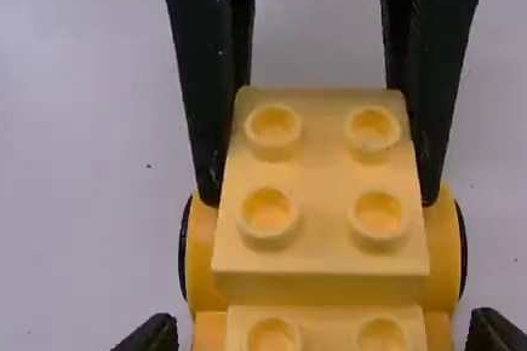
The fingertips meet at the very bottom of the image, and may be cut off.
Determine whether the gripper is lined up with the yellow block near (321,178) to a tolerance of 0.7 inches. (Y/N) N
